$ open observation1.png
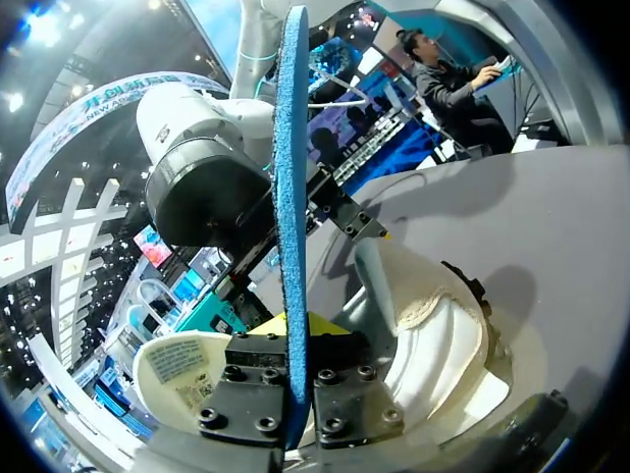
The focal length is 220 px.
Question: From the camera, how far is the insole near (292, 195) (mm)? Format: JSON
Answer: {"value_mm": 57}

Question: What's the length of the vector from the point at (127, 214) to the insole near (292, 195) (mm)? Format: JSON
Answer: {"value_mm": 7391}

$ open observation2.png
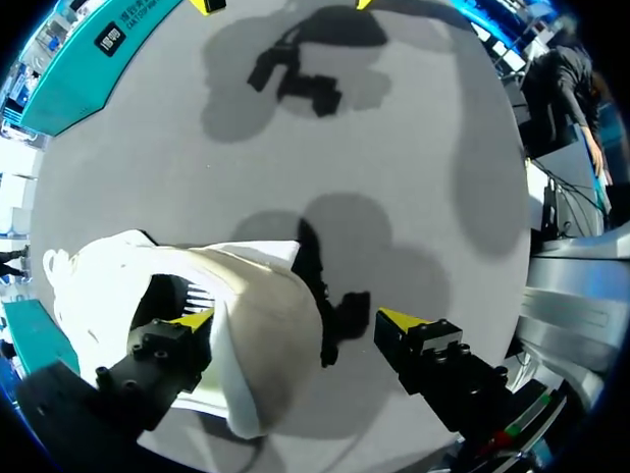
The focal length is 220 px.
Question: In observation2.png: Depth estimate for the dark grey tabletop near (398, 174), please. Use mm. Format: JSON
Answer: {"value_mm": 164}

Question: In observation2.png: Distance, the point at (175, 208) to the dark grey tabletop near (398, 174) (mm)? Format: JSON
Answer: {"value_mm": 193}

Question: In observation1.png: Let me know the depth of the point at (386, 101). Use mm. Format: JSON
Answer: {"value_mm": 2057}

